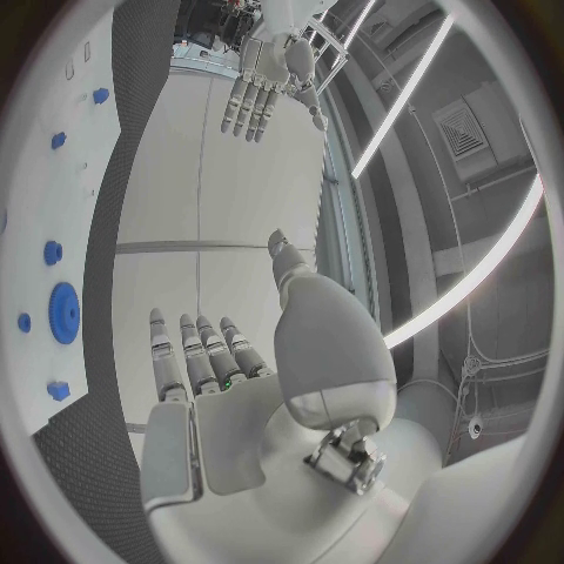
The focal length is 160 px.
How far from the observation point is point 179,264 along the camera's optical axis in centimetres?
78.7

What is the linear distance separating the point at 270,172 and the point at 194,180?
514 mm

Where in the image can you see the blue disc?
[65, 313]

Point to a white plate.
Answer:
(82,94)

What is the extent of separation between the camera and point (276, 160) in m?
1.02

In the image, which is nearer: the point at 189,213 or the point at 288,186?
the point at 189,213

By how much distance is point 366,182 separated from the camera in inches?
76.85

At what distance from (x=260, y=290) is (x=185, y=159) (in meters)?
0.81

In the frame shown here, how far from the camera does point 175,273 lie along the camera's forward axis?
78.2cm

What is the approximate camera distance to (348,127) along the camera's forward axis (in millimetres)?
2034

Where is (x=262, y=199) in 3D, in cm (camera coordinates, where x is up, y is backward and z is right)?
(44.4, -100.5, -9.4)

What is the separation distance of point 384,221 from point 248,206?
6.379ft

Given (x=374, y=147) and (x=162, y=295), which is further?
(x=374, y=147)

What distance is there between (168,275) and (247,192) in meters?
0.63

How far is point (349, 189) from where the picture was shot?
81.97 inches

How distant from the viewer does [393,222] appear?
1763 millimetres

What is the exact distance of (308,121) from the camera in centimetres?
105.2

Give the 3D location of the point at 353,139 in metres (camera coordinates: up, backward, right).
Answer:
(1.900, -2.050, 1.265)

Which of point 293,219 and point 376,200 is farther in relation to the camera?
point 376,200
